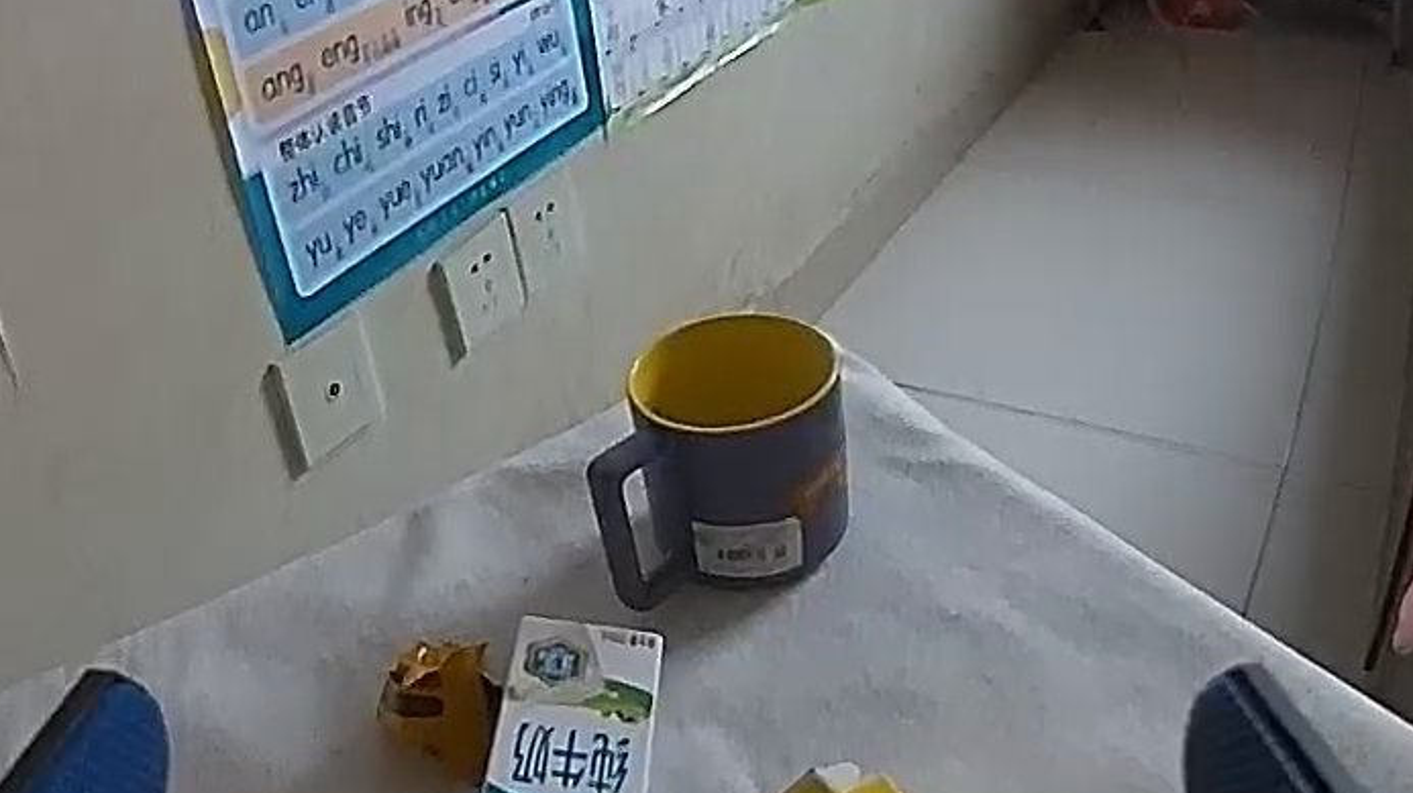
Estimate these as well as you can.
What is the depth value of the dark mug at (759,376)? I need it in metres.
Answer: around 0.523 m
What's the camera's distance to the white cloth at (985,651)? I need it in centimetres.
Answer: around 45.7 cm
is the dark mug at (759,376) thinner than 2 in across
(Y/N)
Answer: N
